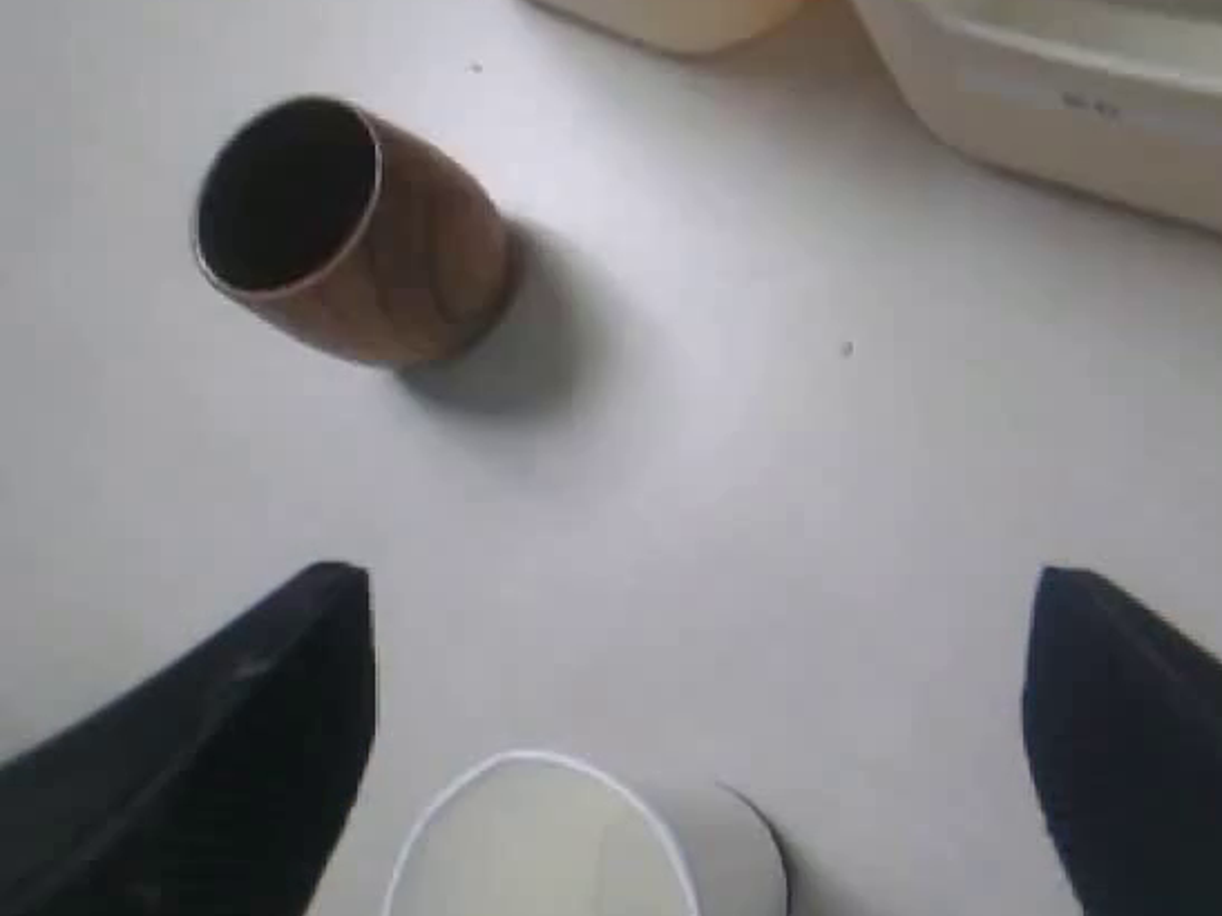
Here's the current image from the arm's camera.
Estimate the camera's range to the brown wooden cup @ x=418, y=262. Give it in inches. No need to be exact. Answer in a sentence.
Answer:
The range from the camera to the brown wooden cup @ x=418, y=262 is 12 in.
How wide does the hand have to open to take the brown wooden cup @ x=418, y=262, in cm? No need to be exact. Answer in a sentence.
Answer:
The brown wooden cup @ x=418, y=262 has a width of 7 cm.
